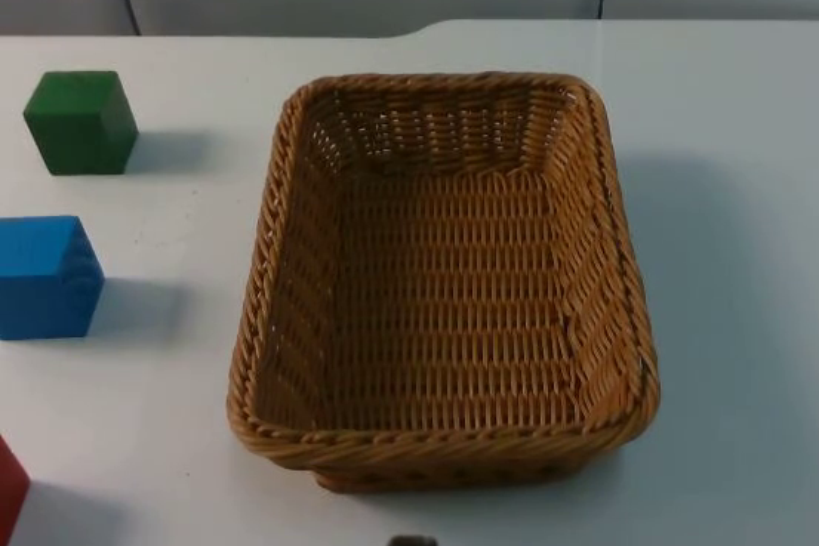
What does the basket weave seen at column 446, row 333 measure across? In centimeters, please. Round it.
About 20 centimeters.
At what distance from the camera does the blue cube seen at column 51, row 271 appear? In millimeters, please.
About 487 millimeters.
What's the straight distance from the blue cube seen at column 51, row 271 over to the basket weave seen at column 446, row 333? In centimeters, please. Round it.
About 21 centimeters.
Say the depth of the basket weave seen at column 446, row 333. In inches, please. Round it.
About 20 inches.
